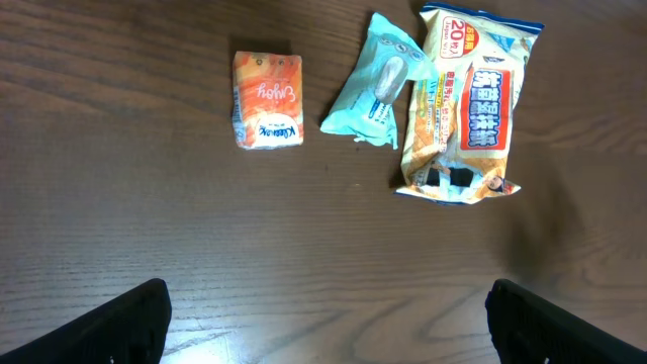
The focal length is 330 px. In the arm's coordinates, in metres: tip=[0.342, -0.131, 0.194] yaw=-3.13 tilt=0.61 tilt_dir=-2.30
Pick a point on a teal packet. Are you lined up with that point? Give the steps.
Teal packet: at (394, 62)
Going straight down, the gripper lands at: (221, 216)
Gap right in the image ≈ 0.141 m
Gap up in the image ≈ 0.137 m
Image right, in the arm's axes = (cos(yaw), sin(yaw)) = (cos(-3.13), sin(-3.13)) = (-1.000, -0.012)
Image up, in the arm's axes = (-sin(yaw), cos(yaw)) = (0.012, -1.000)
Move = gap right · image right + gap up · image up = 0.141 · (-1.000, -0.012) + 0.137 · (0.012, -1.000) = (-0.139, -0.139) m
Target = tip + move = (0.342, -0.131) + (-0.139, -0.139) = (0.203, -0.270) m
Distance to move = √((-0.139)² + (-0.139)²) = 0.197 m
Lined up (within 0.02 m)? 0.197 ≥ 0.02, so no
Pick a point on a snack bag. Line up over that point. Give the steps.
Snack bag: at (477, 43)
Going straight down, the gripper lands at: (221, 216)
Gap right in the image ≈ 0.222 m
Gap up in the image ≈ 0.161 m
Image right, in the arm's axes = (cos(yaw), sin(yaw)) = (cos(-3.13), sin(-3.13)) = (-1.000, -0.012)
Image up, in the arm's axes = (-sin(yaw), cos(yaw)) = (0.012, -1.000)
Move = gap right · image right + gap up · image up = 0.222 · (-1.000, -0.012) + 0.161 · (0.012, -1.000) = (-0.220, -0.164) m
Target = tip + move = (0.342, -0.131) + (-0.220, -0.164) = (0.122, -0.295) m
Distance to move = √((-0.220)² + (-0.164)²) = 0.274 m
Already lined up (within 0.02 m)? 0.274 ≥ 0.02, so no
